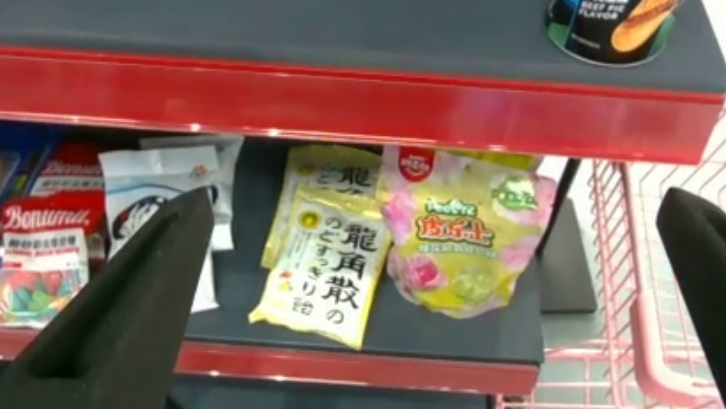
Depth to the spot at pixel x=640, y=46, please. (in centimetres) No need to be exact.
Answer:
29 centimetres
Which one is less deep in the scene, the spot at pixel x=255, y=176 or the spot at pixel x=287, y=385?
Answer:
the spot at pixel x=255, y=176
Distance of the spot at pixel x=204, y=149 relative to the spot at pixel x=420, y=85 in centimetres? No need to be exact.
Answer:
49 centimetres
